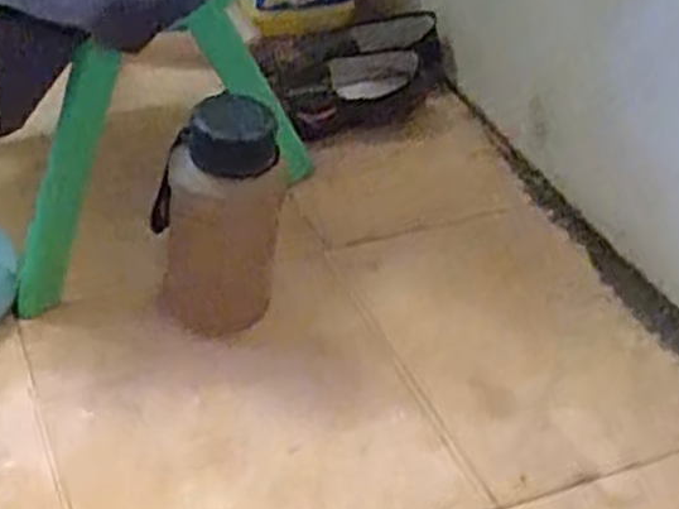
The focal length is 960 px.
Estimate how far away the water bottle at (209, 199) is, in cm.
77.9
